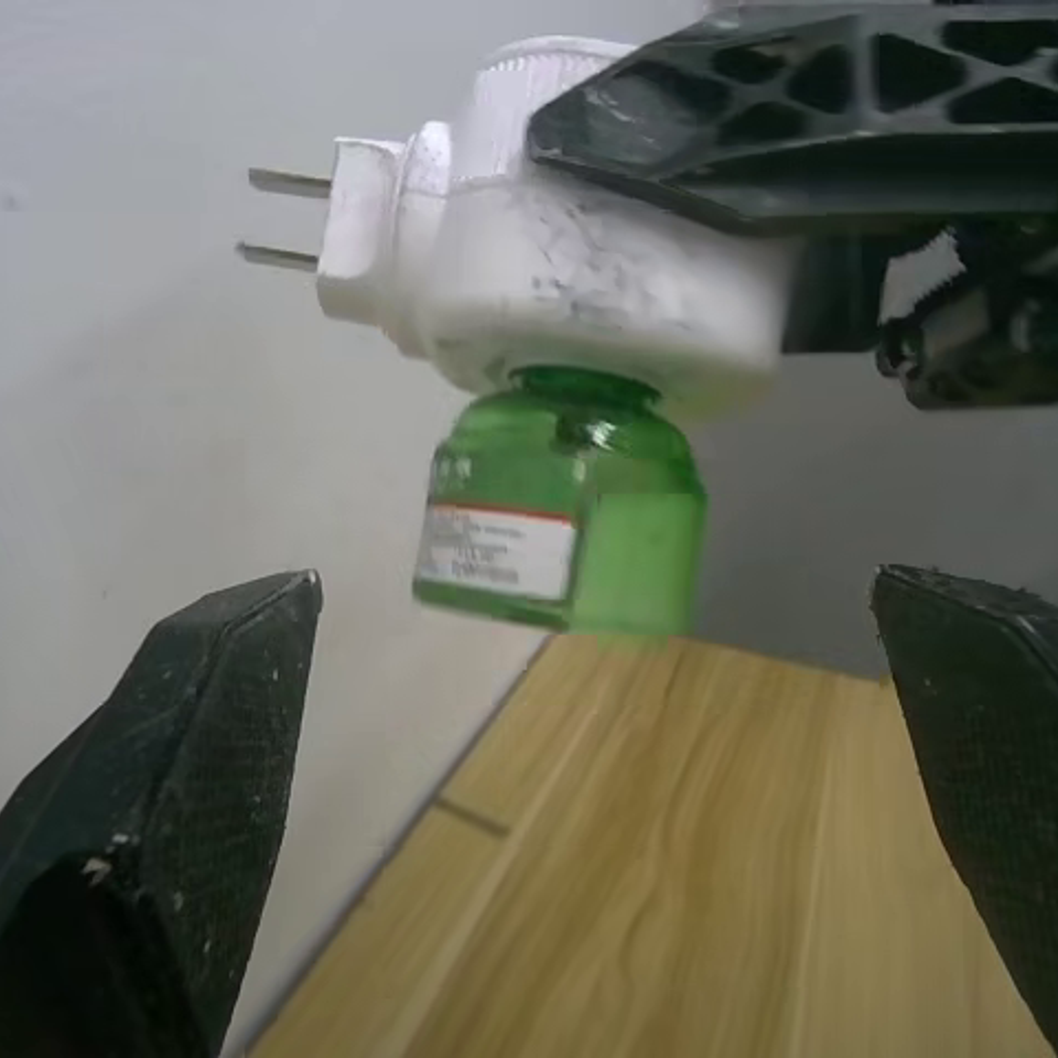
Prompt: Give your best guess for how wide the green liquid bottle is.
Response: Something like 3.8 centimeters.

